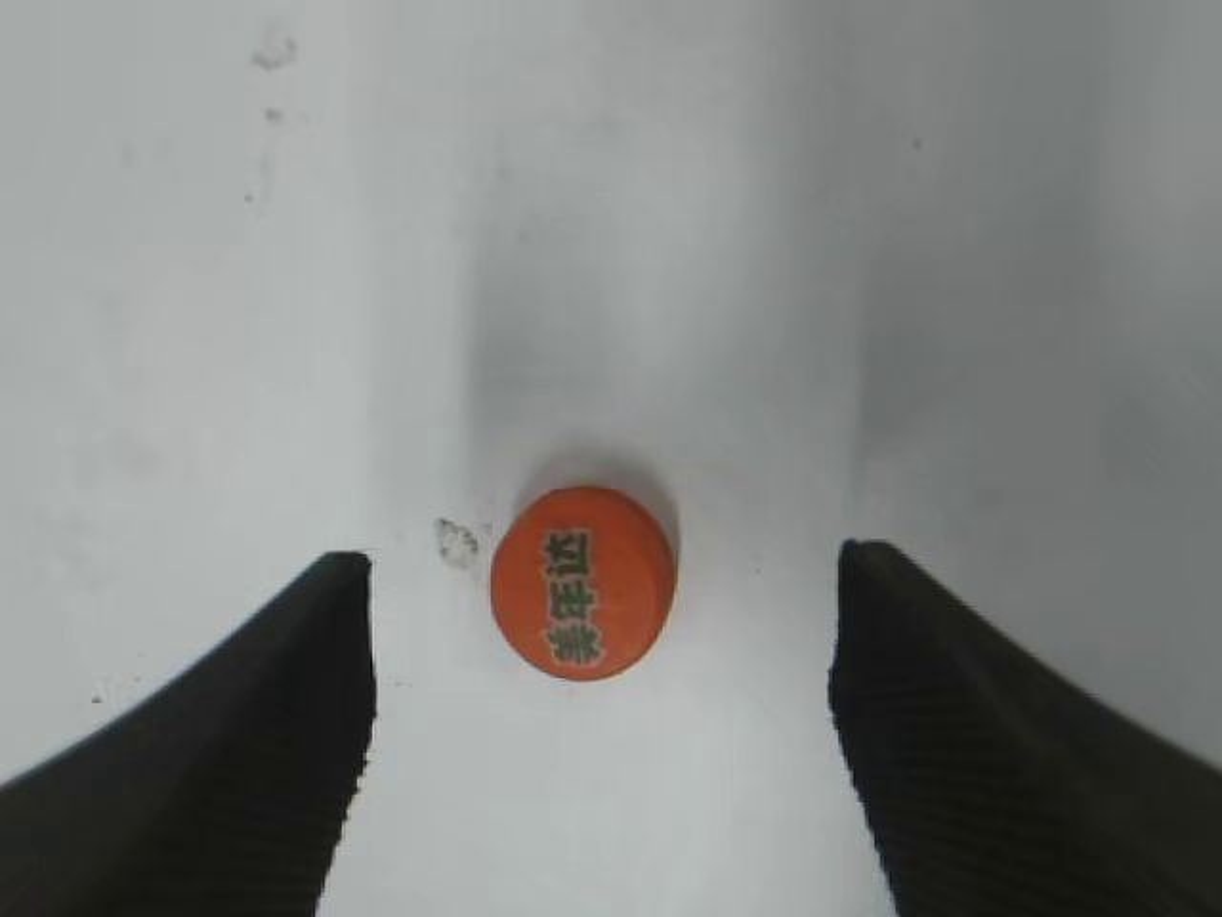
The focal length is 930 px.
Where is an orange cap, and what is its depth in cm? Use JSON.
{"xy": [583, 568], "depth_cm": 14.2}
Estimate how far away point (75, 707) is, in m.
0.18
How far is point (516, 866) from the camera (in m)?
0.17
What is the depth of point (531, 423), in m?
0.15
